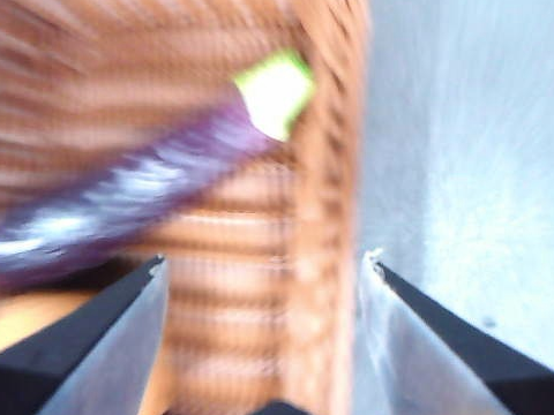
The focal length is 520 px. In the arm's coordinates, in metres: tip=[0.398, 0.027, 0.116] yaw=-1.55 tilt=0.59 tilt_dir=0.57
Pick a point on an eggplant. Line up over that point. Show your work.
Eggplant: pixel (127, 194)
Spot straight below the gripper: (320, 260)
Offset right in the picture ≈ -0.082 m
Offset up in the picture ≈ 0.024 m
Picture right, in the arm's axes = (cos(yaw), sin(yaw)) = (cos(-1.55), sin(-1.55)) = (0.021, -1.000)
Picture up, in the arm's axes = (-sin(yaw), cos(yaw)) = (1.000, 0.021)
Move = offset right · picture right + offset up · picture up = -0.082 · (0.021, -1.000) + 0.024 · (1.000, 0.021) = (0.022, 0.083) m
Target = tip + move = (0.398, 0.027) + (0.022, 0.083) = (0.420, 0.110) m
Distance to move = √(0.022² + 0.083²) = 0.086 m
Lined up before the move (within 0.02 m)? 0.086 ≥ 0.02, so no
